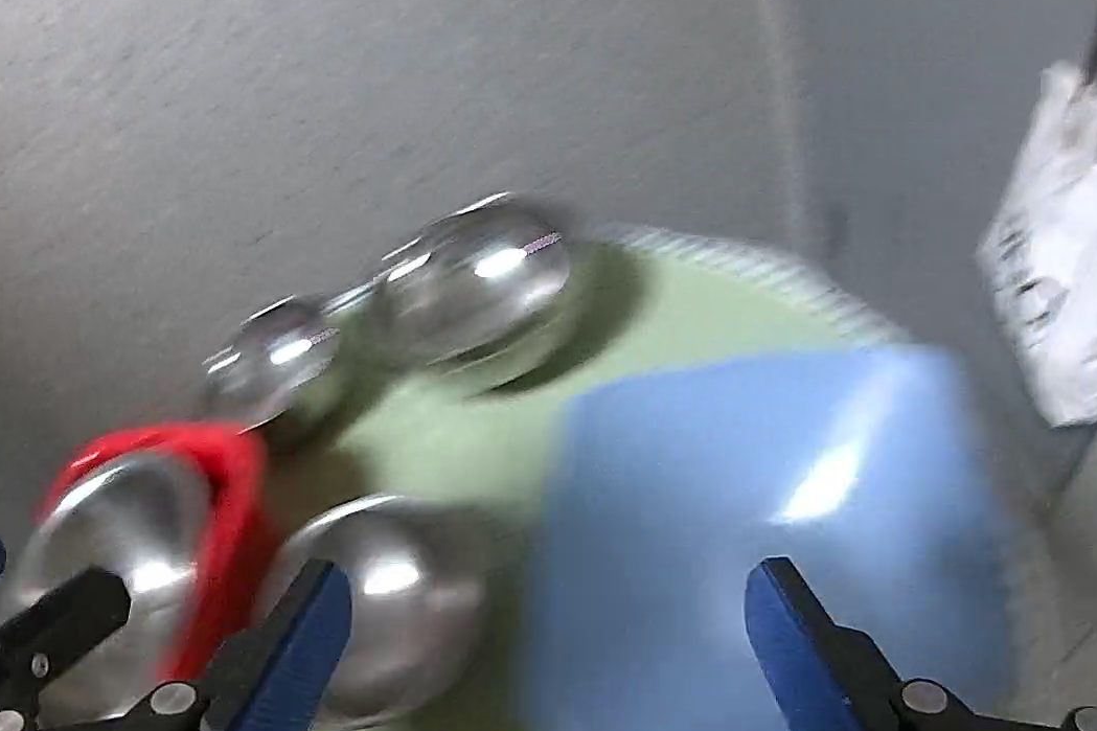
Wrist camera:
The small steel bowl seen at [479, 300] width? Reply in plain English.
To fit around the small steel bowl seen at [479, 300], the fingers should spread 12.7 cm.
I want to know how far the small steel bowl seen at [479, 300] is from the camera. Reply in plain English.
The depth of the small steel bowl seen at [479, 300] is 38.7 cm.
